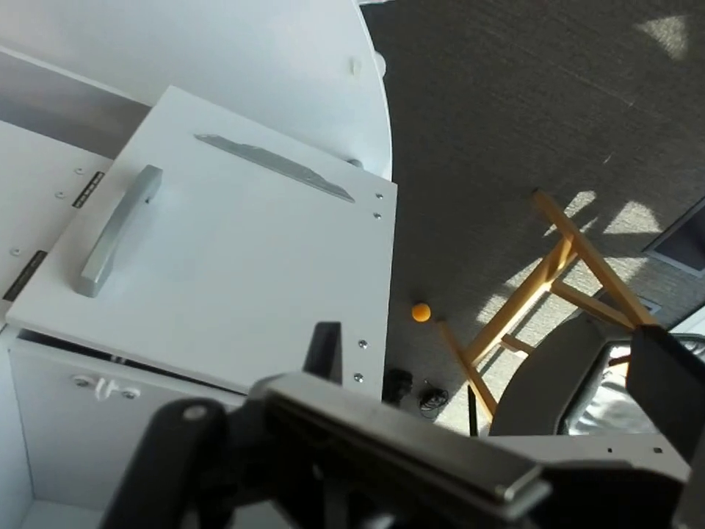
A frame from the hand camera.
- Can you tell how much farther the camera is from pixel (364, 180) than from pixel (330, 491) (mm)?
- about 486 millimetres
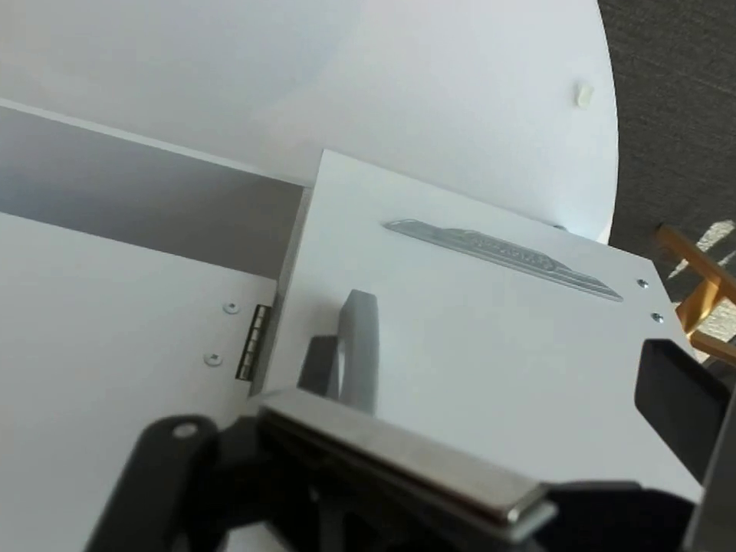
- Can you tell how much farther the camera is from pixel (473, 302) than from pixel (395, 365) (mm)?
- about 51 millimetres
